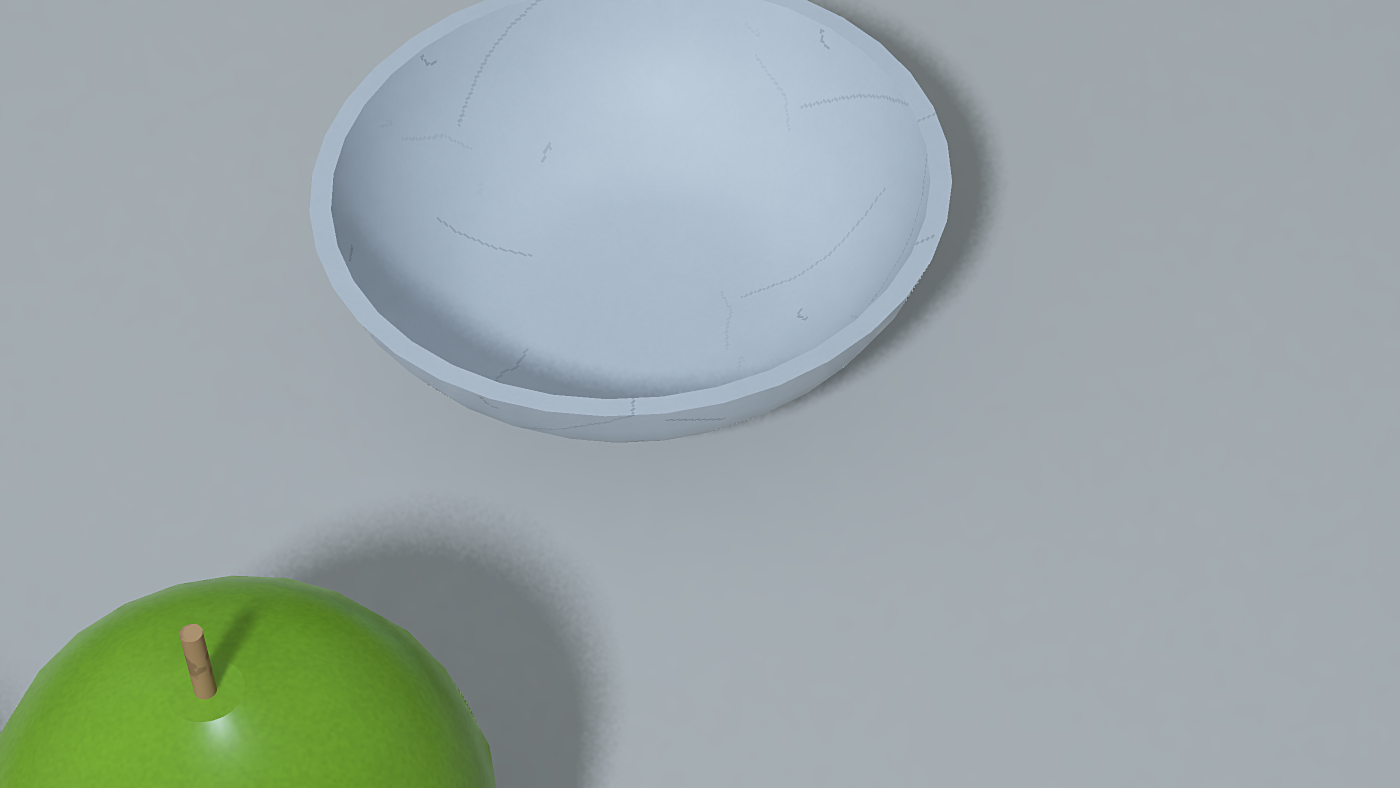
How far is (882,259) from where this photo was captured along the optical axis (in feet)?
1.44

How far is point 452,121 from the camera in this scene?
0.46 metres

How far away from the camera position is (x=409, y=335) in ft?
1.42

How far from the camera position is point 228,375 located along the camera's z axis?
0.45 meters

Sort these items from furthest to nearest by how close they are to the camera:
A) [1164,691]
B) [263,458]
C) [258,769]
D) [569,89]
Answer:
1. [569,89]
2. [263,458]
3. [1164,691]
4. [258,769]

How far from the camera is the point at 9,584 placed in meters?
0.42

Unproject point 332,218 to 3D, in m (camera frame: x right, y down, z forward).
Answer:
(-0.051, -0.024, 0.432)

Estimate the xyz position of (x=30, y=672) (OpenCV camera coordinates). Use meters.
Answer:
(-0.089, 0.037, 0.413)

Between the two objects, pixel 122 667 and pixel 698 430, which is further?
pixel 698 430

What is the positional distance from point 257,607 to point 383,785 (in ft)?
0.09

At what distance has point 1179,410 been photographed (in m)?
0.44

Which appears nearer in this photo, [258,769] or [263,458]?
[258,769]

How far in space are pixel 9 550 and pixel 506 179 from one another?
9.2cm

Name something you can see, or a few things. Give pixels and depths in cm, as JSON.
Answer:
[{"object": "bowl", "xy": [630, 208], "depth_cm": 46.3}]

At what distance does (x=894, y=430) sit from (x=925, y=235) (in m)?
0.03

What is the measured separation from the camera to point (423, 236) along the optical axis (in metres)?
0.45

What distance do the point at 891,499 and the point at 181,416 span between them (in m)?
0.10

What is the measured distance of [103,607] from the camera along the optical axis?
42.0cm
